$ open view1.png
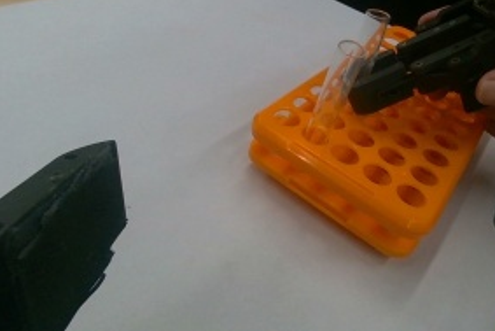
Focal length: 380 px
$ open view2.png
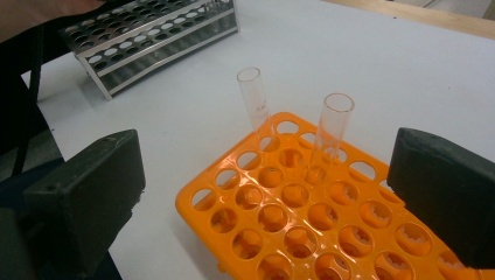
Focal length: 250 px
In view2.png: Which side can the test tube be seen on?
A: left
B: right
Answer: B: right
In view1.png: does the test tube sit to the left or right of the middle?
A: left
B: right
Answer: B: right
